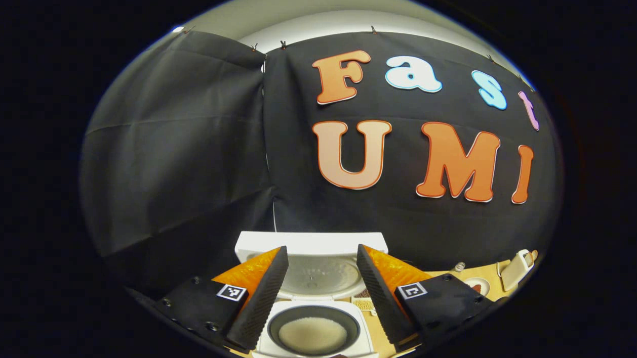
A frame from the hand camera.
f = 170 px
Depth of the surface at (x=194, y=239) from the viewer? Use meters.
~0.455 m.
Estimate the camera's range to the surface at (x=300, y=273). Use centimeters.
~25.2 cm.
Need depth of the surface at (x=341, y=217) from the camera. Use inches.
~28.0 in.
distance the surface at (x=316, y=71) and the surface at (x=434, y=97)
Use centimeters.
~59.7 cm.
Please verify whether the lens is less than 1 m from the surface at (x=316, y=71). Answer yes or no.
Yes.
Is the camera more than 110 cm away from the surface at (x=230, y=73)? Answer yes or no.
No.
